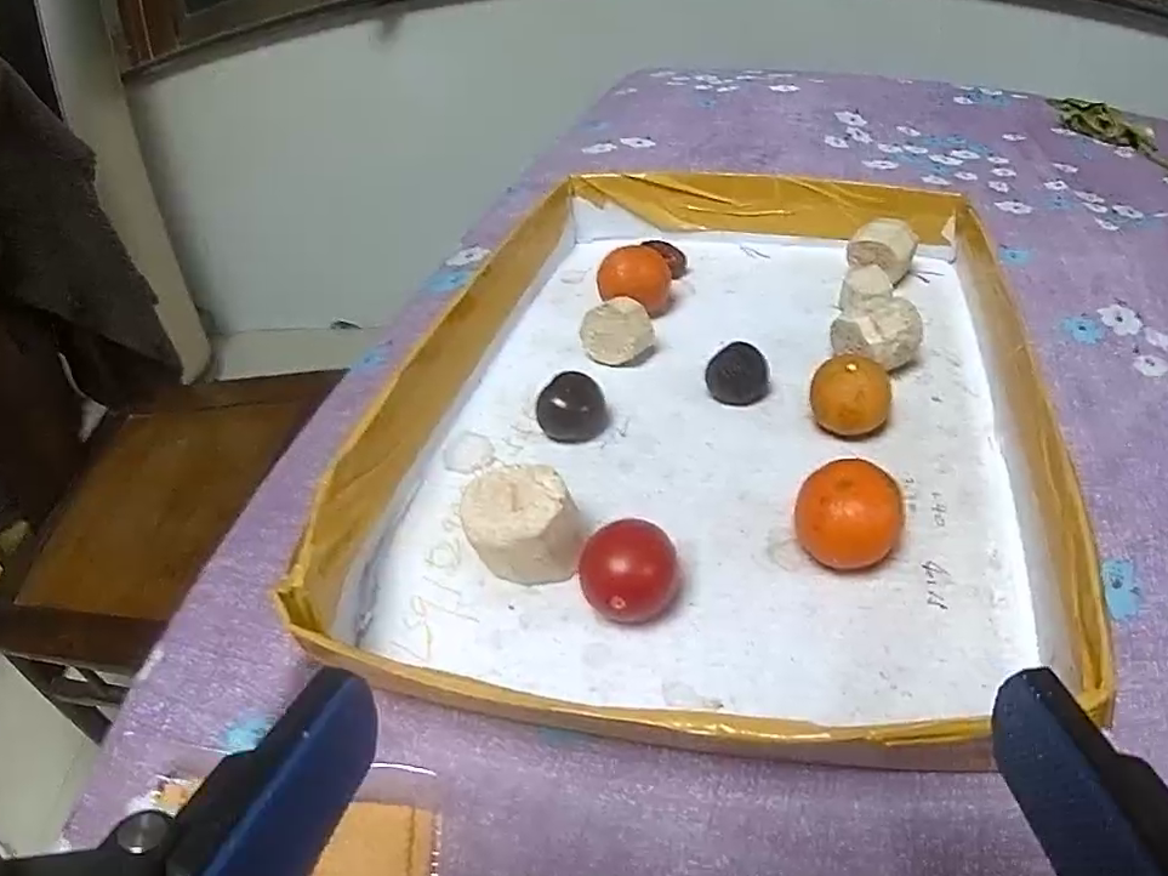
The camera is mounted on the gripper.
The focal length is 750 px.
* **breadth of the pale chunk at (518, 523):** 0.033 meters.
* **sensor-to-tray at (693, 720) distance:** 0.154 meters.
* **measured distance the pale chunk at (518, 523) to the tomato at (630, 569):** 0.037 meters.
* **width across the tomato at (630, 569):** 0.029 meters.
